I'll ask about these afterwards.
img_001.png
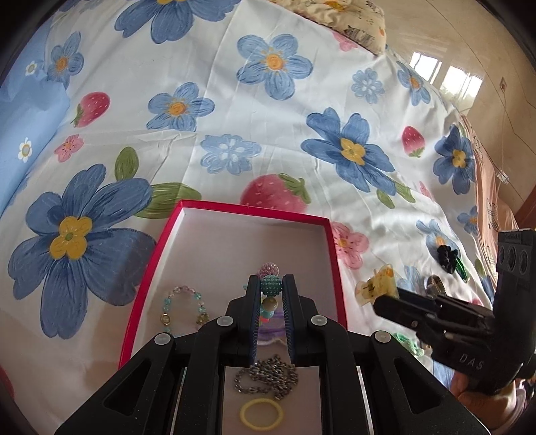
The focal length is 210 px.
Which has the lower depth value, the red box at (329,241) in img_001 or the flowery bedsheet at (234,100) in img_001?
the red box
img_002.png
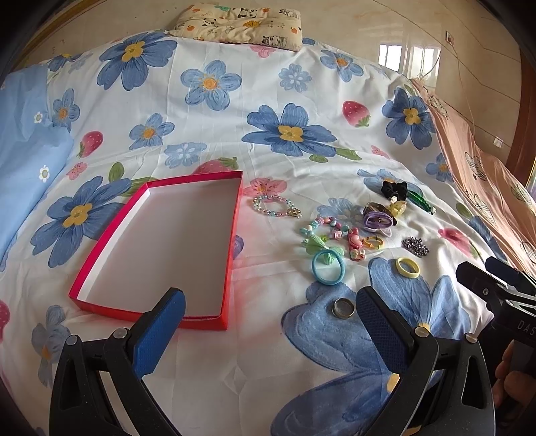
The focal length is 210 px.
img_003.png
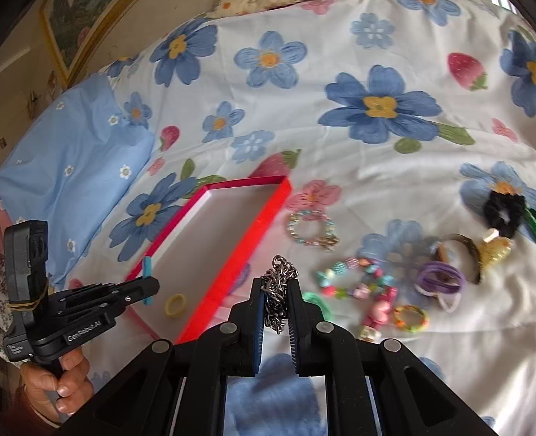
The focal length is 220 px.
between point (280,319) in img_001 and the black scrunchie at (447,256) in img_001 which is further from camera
the black scrunchie at (447,256) in img_001
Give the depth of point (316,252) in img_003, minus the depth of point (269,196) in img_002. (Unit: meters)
-0.110 m
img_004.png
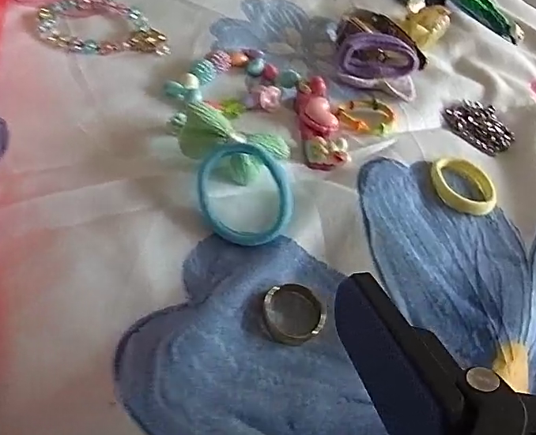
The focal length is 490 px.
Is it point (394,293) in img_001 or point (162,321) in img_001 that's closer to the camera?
point (394,293) in img_001
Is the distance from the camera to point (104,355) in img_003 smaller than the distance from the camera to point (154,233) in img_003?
yes
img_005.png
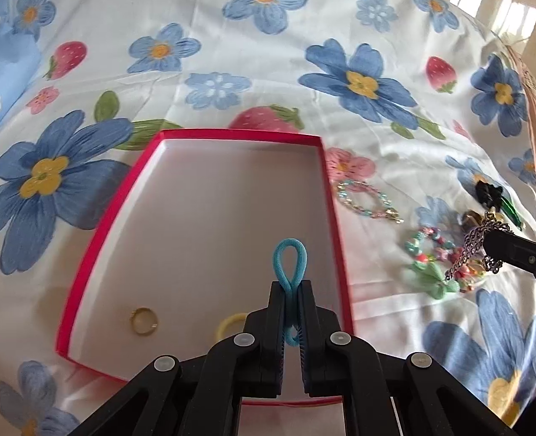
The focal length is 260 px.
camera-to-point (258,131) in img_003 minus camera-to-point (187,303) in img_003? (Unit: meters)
~0.264 m
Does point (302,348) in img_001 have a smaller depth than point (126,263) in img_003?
yes
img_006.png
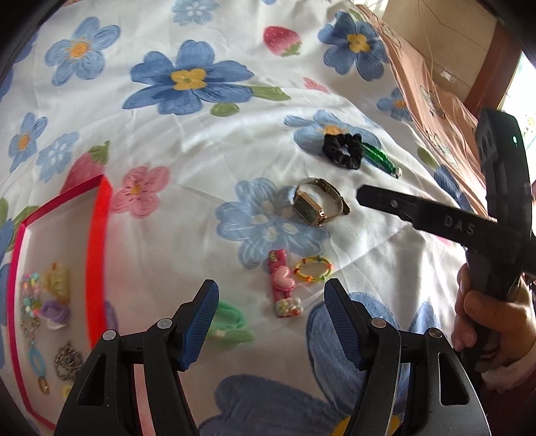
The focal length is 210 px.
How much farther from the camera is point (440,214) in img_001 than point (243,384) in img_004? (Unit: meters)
0.341 m
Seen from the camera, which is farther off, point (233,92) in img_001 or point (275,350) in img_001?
point (233,92) in img_001
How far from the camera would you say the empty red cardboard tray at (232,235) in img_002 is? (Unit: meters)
~0.230 m
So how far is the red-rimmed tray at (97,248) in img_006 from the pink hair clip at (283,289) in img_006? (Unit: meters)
~0.177 m
